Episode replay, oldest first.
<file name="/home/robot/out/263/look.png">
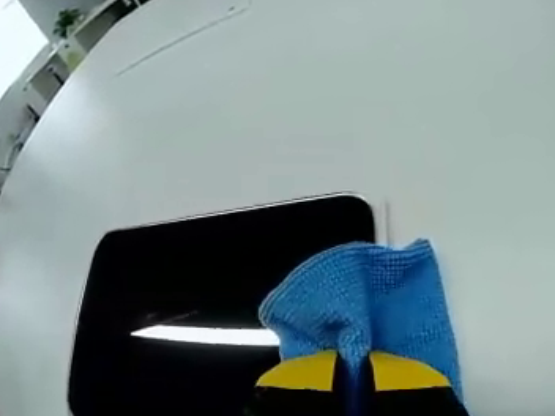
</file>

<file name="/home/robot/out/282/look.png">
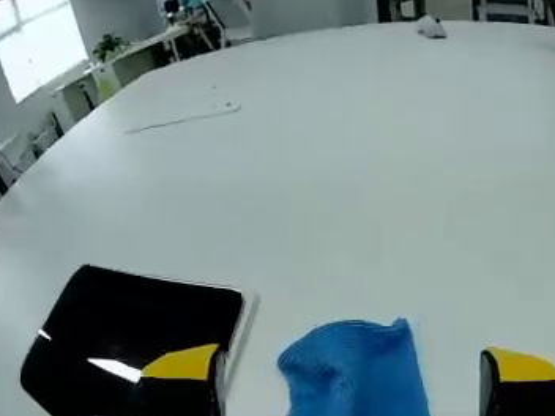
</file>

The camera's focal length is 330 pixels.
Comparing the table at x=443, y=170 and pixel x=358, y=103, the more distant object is pixel x=358, y=103.
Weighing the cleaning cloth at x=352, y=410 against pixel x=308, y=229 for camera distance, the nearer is the cleaning cloth at x=352, y=410.
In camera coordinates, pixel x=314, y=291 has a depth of 230 millimetres.
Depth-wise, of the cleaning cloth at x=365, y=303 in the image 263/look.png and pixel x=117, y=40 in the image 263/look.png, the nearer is the cleaning cloth at x=365, y=303 in the image 263/look.png.
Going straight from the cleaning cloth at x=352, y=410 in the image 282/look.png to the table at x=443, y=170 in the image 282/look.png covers 239 millimetres.
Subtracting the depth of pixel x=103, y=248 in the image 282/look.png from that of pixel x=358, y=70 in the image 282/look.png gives 222 millimetres.
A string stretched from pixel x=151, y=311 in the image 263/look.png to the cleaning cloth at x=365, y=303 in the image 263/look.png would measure 139 millimetres.
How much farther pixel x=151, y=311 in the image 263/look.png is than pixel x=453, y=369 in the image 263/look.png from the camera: 87 millimetres.
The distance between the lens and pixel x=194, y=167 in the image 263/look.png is 250 millimetres.
